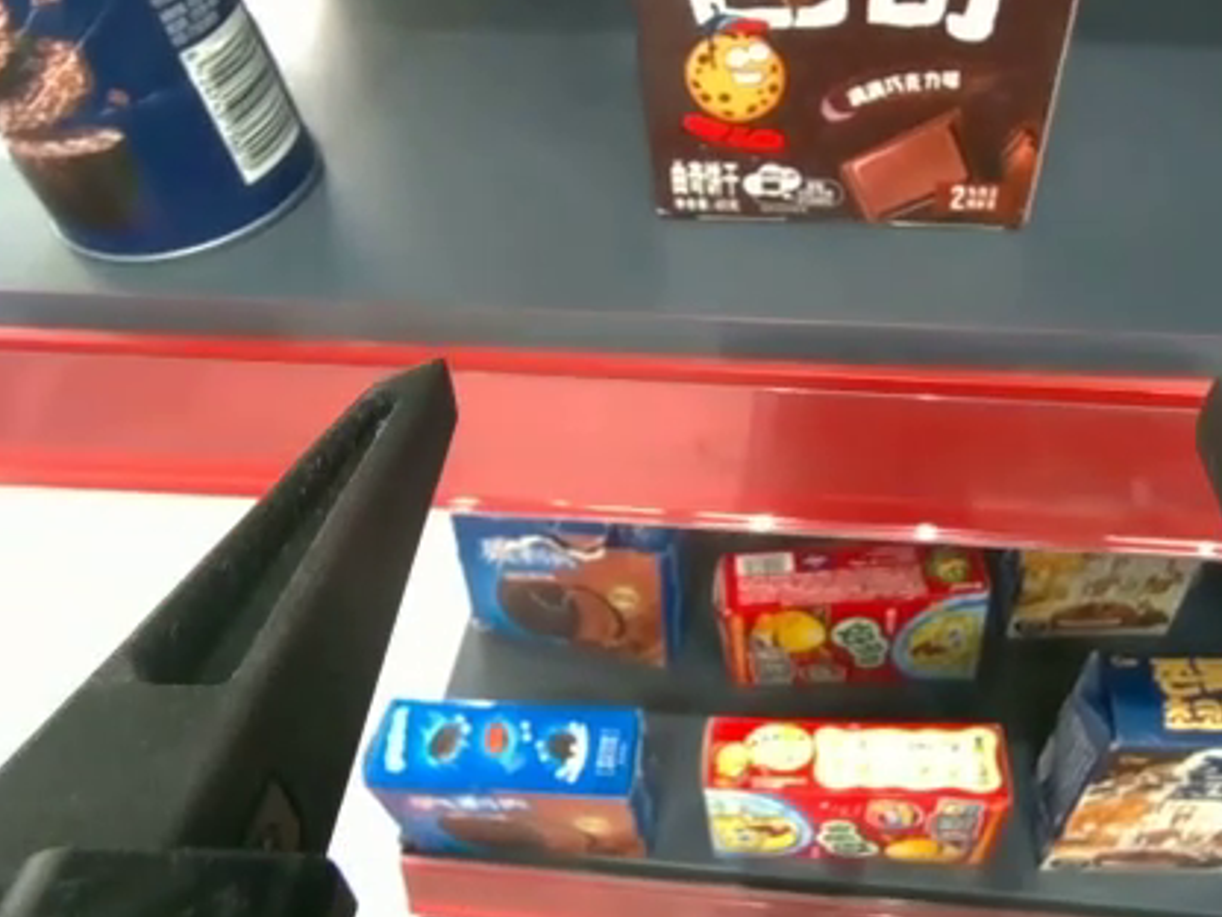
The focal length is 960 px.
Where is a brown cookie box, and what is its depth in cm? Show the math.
Pixel: (859, 66)
Edges: (641, 73), (1058, 73)
Span in pixels = 1058 - 641 = 417 px
True span ≈ 8.9 cm
Depth = focal length * true span / span in pixels = 960 * 8.9 / 417 = 20.5 cm
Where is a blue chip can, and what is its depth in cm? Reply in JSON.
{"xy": [104, 80], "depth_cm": 20.3}
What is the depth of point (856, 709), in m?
0.564
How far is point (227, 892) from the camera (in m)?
0.065
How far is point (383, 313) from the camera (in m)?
0.220
